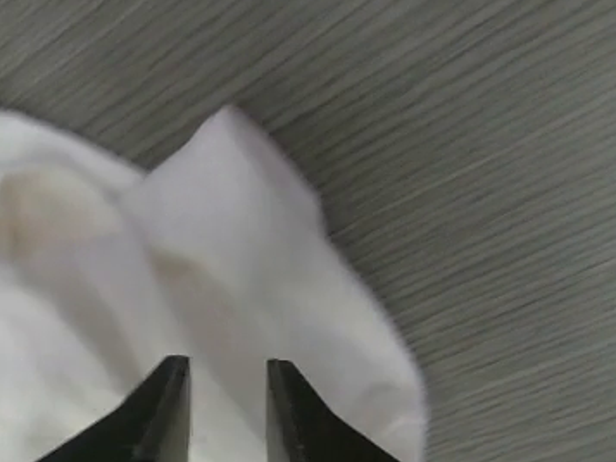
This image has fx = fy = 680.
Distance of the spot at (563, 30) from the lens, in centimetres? 15.8cm
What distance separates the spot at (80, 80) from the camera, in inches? 7.2in
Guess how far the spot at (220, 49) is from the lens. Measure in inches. 6.9in
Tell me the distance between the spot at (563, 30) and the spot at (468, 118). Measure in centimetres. 2.6cm
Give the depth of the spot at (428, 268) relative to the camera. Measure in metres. 0.173m
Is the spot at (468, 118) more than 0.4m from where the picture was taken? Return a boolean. false
